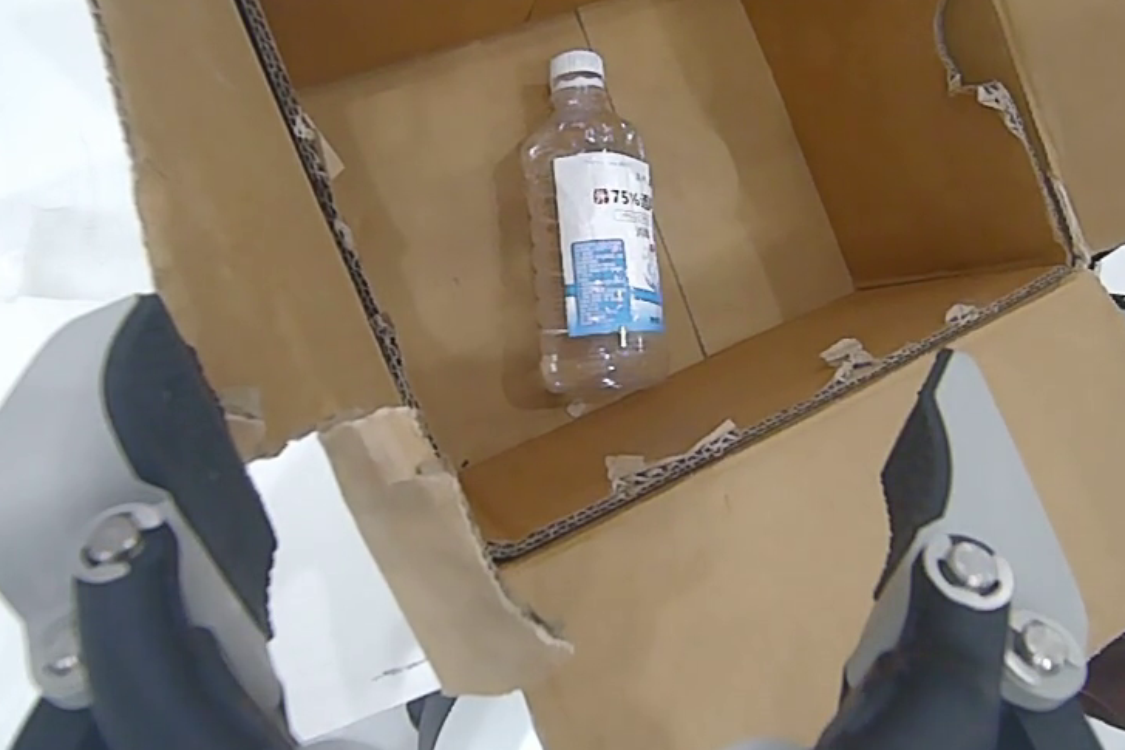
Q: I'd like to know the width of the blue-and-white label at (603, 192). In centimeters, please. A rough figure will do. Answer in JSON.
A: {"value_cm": 5}
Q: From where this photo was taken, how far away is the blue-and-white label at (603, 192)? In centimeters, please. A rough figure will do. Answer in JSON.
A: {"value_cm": 37}
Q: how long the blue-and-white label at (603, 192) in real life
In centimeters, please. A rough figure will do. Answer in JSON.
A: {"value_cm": 9}
